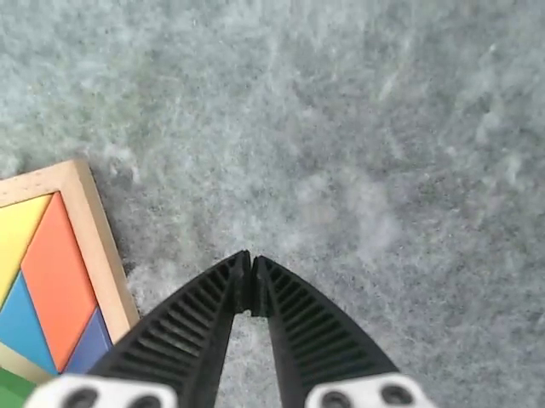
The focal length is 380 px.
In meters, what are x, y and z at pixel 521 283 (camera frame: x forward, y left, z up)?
(0.143, -0.089, -0.029)

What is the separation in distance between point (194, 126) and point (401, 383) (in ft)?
0.368

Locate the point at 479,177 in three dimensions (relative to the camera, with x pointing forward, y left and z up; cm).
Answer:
(13.9, -7.2, 1.0)

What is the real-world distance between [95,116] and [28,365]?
0.107 m

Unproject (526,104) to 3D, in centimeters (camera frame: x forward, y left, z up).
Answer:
(13.4, -8.6, 3.5)

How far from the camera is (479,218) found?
0.141 m

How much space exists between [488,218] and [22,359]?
194mm

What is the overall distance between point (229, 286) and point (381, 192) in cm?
6.8

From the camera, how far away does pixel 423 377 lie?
15.2cm

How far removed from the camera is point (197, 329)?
0.093 metres

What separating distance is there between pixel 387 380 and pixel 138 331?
0.056 meters

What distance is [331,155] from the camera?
14.4 cm

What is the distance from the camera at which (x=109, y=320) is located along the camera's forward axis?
0.502ft

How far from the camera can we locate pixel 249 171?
0.148 m

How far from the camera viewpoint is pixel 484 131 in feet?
0.448

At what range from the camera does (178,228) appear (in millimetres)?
154

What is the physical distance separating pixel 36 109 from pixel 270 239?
0.349ft

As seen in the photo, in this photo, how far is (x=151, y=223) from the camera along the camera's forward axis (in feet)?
0.508
